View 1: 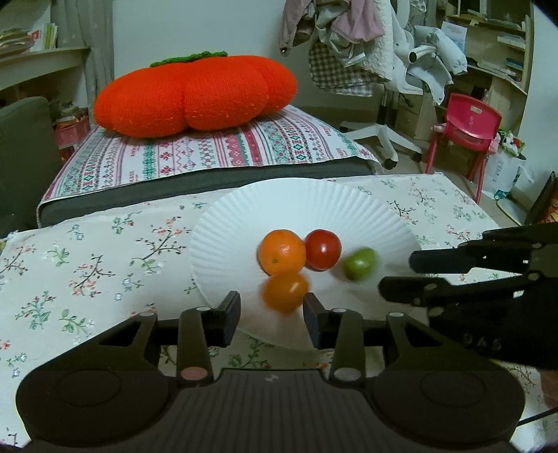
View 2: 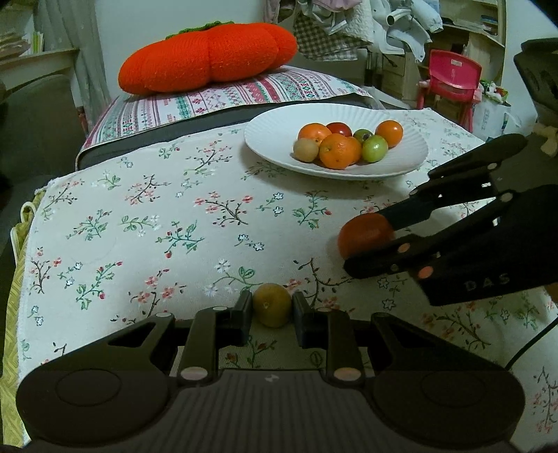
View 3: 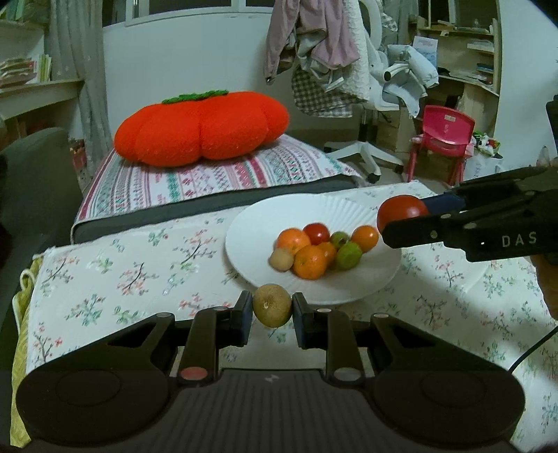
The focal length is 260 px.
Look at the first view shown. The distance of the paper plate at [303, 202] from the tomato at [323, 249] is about 8.1 cm.
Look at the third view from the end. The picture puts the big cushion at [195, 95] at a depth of 29.2 cm.
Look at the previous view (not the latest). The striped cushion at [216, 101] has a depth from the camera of 36.6 cm.
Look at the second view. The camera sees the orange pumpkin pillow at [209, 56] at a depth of 32.9 cm.
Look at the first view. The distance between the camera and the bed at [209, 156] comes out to 33.2 cm.
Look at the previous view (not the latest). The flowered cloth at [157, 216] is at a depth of 23.3 cm.
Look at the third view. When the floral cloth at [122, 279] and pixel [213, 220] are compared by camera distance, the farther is pixel [213, 220].
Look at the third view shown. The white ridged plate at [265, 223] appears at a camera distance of 35.2 cm.
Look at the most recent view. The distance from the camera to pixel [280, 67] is 106.1 cm.
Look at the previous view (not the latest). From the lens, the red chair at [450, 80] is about 88.5 cm away.
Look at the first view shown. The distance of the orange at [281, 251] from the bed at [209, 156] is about 19.1 cm.
